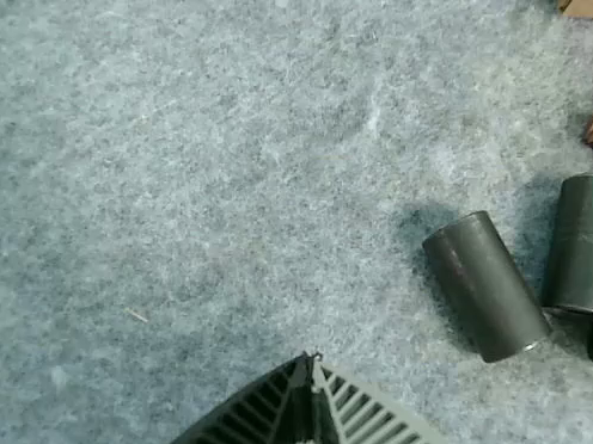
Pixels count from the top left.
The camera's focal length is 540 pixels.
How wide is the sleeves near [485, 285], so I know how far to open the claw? 1.8 cm
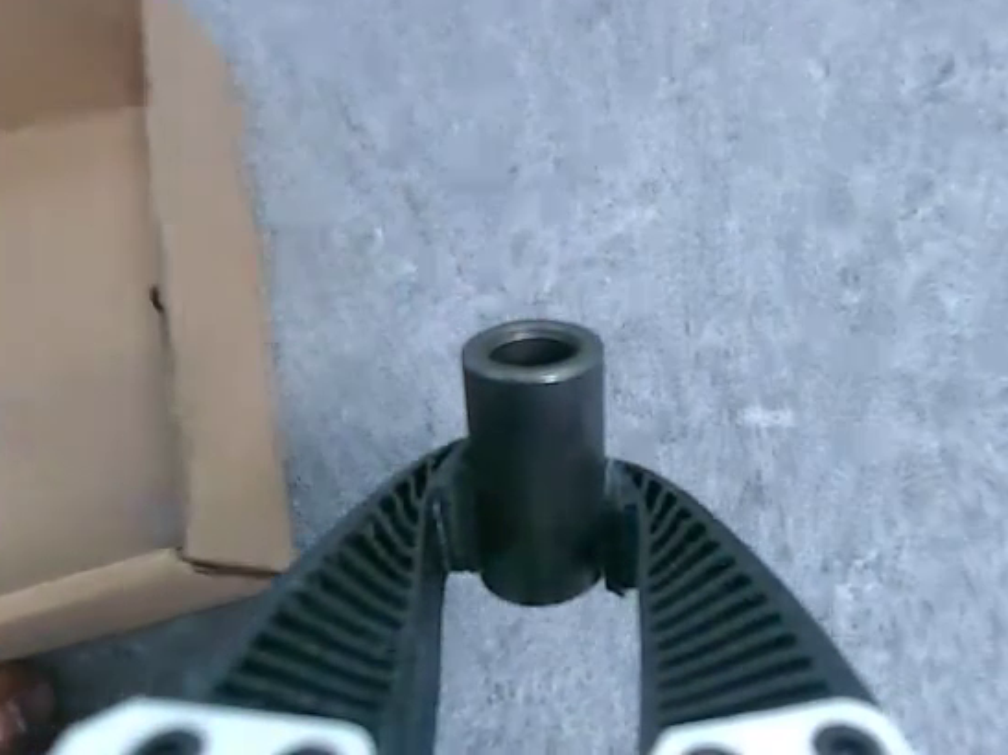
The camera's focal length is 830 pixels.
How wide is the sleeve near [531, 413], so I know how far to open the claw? 1.9 cm
